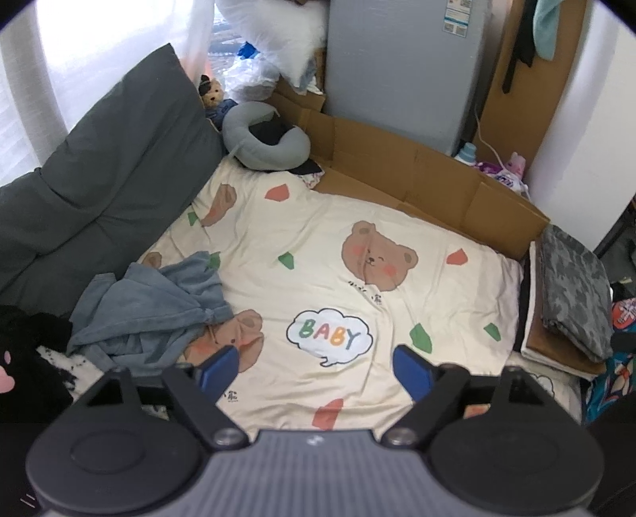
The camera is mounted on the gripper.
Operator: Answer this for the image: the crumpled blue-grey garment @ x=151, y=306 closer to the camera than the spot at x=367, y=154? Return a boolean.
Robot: true
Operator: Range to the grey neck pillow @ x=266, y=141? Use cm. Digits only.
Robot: 83.7
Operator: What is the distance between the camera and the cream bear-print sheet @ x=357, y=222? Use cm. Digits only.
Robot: 82.3
